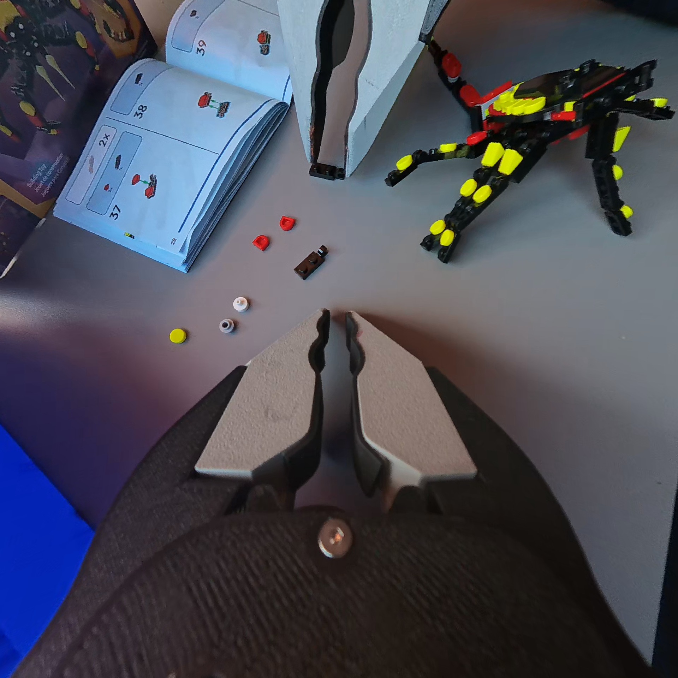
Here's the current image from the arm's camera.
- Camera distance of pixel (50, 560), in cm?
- 11.2 centimetres
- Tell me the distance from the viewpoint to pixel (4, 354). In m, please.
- 0.162 metres
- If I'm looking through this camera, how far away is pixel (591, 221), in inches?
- 6.4 inches
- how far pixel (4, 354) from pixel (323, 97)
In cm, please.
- 22.9 centimetres
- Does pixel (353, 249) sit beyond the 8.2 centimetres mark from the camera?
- yes
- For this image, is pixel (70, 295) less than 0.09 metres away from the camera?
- no
